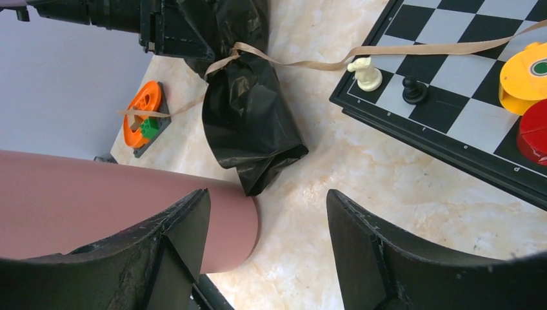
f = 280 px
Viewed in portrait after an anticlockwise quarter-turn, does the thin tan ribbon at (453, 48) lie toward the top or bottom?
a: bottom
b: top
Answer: b: top
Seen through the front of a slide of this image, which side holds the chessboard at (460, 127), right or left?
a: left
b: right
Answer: b: right
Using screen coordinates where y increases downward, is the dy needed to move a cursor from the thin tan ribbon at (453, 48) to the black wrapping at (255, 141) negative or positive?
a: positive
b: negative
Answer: a: positive
